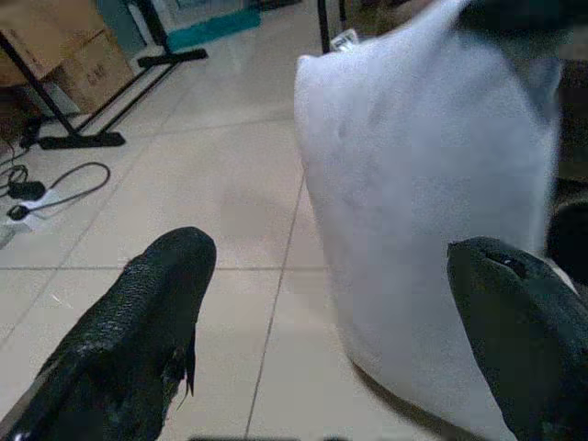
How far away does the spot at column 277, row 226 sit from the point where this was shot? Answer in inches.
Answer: 31.7 inches.
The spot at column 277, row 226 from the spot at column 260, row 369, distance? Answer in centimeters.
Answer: 30.9 centimeters.
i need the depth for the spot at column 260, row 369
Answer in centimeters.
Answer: 59.3 centimeters.
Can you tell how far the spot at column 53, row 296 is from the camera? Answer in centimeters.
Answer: 80.6 centimeters.
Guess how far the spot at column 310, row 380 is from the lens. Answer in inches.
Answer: 22.1 inches.
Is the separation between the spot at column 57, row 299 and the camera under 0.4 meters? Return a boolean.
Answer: False
